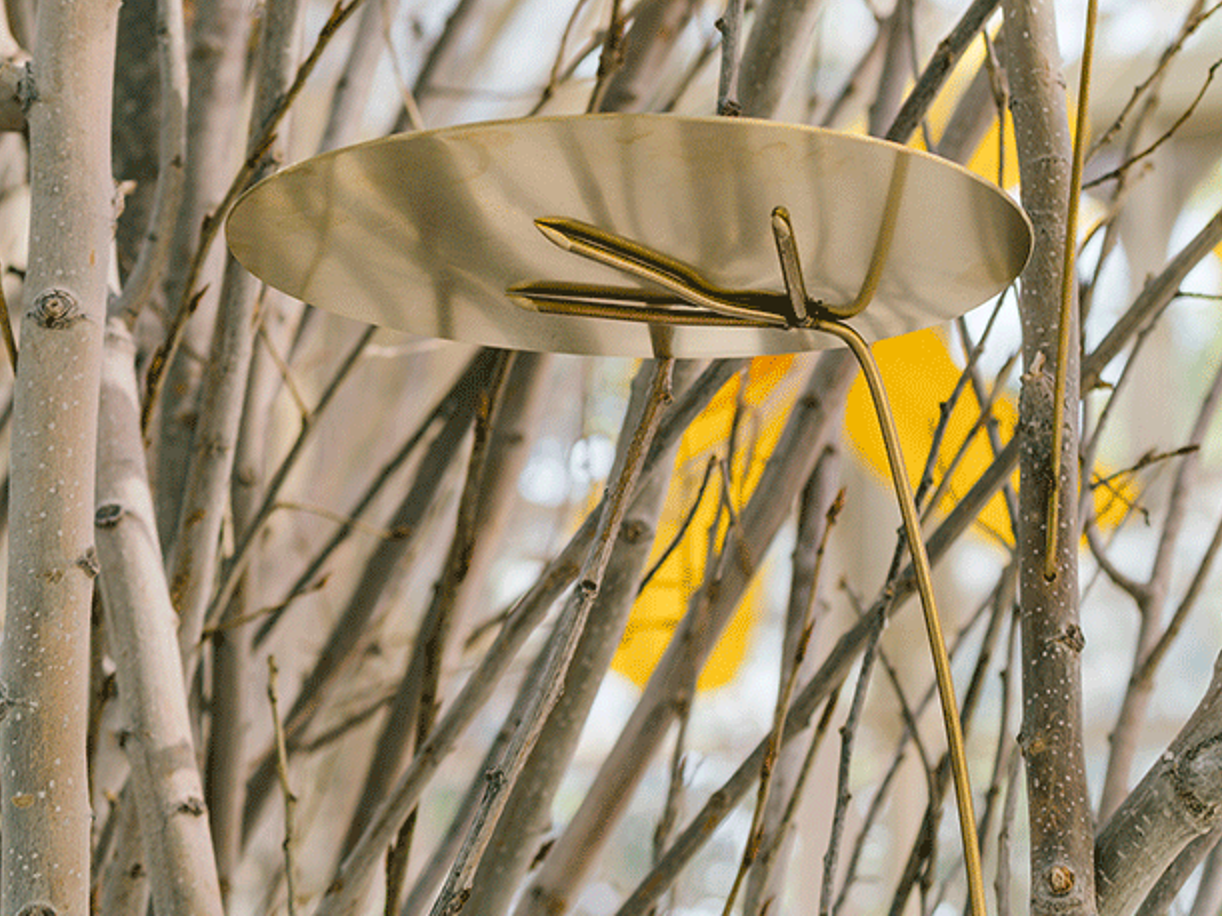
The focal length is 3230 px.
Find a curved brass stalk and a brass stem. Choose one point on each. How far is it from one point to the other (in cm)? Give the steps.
Curved brass stalk: pixel (785, 315), depth ≈ 117.0 cm
Brass stem: pixel (1071, 257), depth ≈ 130.2 cm
Difference across the image ≈ 11.9 cm
Depth difference = 130.2 − 117.0 = 13.2 cm
Total distance = √(difference across the image² + depth difference²) = √(11.9² + 13.2²) = 17.8 cm
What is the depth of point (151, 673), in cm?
143.8
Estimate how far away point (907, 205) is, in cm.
112.8
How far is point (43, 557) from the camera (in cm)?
131.1
